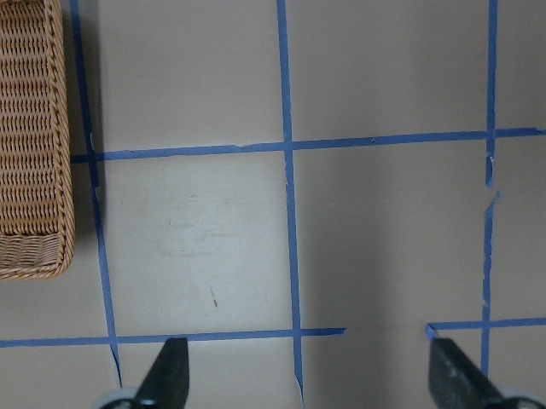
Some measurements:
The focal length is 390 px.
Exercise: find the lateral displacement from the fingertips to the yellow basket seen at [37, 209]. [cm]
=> 30.1 cm to the left.
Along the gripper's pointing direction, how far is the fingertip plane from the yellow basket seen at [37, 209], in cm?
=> 32.1 cm.
